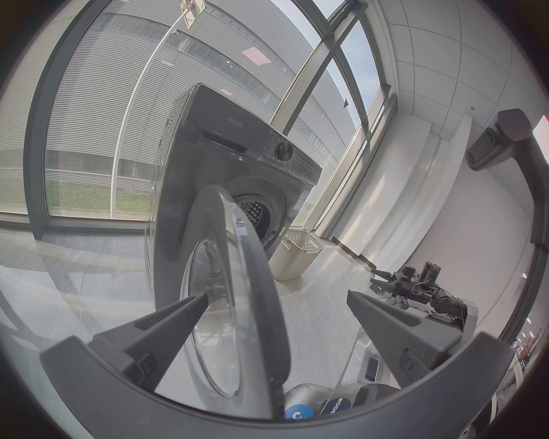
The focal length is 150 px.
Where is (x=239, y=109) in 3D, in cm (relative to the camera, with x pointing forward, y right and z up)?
(28.1, -7.7, 24.6)

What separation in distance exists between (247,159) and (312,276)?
51.17 inches

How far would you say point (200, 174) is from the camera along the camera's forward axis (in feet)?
1.03

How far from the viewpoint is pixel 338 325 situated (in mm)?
909

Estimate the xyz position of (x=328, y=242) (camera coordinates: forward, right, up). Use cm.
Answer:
(255.8, 97.6, -41.6)

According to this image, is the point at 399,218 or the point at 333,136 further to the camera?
the point at 399,218

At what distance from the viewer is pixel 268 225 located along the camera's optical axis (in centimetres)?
62.9

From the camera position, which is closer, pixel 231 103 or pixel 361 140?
pixel 231 103

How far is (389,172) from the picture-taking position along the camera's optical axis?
2.12 metres

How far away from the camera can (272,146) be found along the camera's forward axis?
1.280 ft

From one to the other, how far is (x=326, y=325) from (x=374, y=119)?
2.76m

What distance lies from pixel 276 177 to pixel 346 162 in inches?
82.07

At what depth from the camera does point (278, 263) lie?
1068mm

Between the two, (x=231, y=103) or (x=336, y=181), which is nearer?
(x=231, y=103)

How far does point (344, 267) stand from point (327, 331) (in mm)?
1250

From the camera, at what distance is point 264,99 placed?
861 millimetres

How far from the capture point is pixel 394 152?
6.584ft
